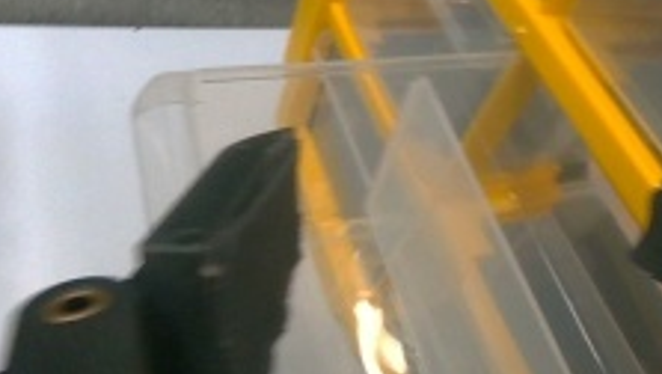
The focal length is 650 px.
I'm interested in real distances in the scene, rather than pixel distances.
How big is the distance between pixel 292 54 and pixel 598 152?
0.224m

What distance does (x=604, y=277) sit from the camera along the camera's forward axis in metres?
0.179

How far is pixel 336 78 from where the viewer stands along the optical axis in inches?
7.10

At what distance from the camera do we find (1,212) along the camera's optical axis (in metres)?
0.349

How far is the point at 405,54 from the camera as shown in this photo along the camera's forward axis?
10.66 inches

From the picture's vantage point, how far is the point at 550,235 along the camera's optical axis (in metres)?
0.199

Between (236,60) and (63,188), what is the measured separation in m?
0.142

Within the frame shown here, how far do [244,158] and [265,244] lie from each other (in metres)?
0.015

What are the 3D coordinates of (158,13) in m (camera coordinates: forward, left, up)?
(1.318, 0.337, 0.347)

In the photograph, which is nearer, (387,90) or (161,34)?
(387,90)

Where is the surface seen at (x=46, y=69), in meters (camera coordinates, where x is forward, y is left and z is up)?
(0.408, 0.169, 0.071)

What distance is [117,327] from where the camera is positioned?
0.223 ft

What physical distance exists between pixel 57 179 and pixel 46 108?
2.02 inches

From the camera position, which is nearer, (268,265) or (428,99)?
(268,265)

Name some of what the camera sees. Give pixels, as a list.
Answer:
- clear drawer [446, 277]

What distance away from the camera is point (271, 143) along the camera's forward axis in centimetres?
9.5

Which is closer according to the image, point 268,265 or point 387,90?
point 268,265

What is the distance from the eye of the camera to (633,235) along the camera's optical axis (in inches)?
6.34
